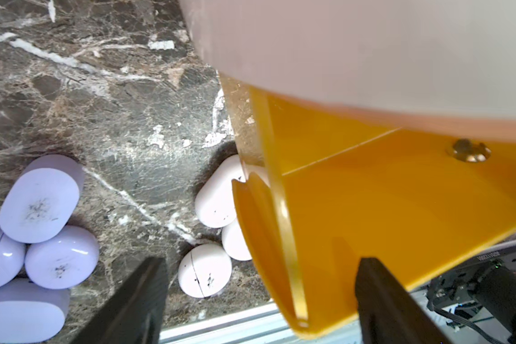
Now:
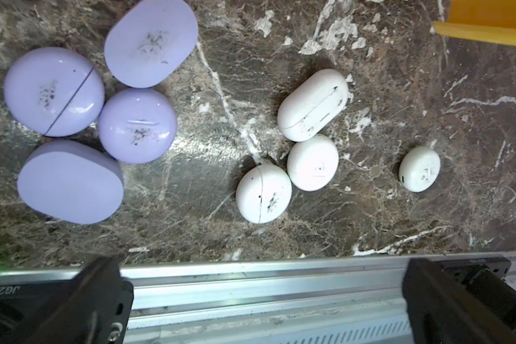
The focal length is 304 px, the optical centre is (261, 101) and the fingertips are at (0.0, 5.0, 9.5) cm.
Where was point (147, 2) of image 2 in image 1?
[20, 183]
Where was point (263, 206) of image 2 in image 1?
[203, 285]
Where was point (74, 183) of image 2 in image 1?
[19, 319]
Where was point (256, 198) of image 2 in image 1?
[193, 281]
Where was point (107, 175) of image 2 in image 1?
[44, 306]
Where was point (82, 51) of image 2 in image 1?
out of view
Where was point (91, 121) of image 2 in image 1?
[19, 270]
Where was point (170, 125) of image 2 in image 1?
[91, 249]
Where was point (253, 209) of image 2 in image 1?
[194, 289]
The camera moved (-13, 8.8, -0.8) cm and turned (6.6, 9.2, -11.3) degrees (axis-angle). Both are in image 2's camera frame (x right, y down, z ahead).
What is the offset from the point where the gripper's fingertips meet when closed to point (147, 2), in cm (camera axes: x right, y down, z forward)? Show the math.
In image 1: (20, 183)
Lens distortion: small
Corrected for the turn = (20, 183) rotated by (-6.6, -9.2, 11.3) degrees = (-101, 174)
Parallax in x = -101 - 147 = -248 px
Pixels from centre = -101 - 261 = -362 px
Depth = (focal length * move right - pixels from centre * move ahead) / parallax = (304 * (-13) - (-362) * (-0.8)) / (-248) = (-3952 - 289.6) / (-248) = -4241.6 / (-248) = 17.1 cm
Right of the camera ≈ -6.4 cm
Down from the camera ≈ -5.2 cm
From the fingertips = (right, down, depth) - fingertips = (-6.4, -5.2, 17.1) - (0.0, 5.0, 9.5) = (-6.4, -10.2, 7.6) cm
Between the fingers? no
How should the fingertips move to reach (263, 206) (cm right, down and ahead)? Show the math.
In image 1: (203, 285)
Lens distortion: small
Corrected for the turn = (203, 285) rotated by (-6.6, -9.2, 11.3) degrees = (99, 327)
Parallax in x = 99 - 263 = -164 px
Pixels from centre = 99 - 261 = -162 px
Depth = (focal length * move right - pixels from centre * move ahead) / parallax = (304 * (-13) - (-162) * (-0.8)) / (-164) = (-3952 - 129.6) / (-164) = -4081.6 / (-164) = 24.9 cm
Right of the camera ≈ 0.2 cm
Down from the camera ≈ 8.1 cm
From the fingertips = (right, down, depth) - fingertips = (0.2, 8.1, 24.9) - (0.0, 5.0, 9.5) = (0.2, 3.1, 15.4) cm
Between the fingers? no
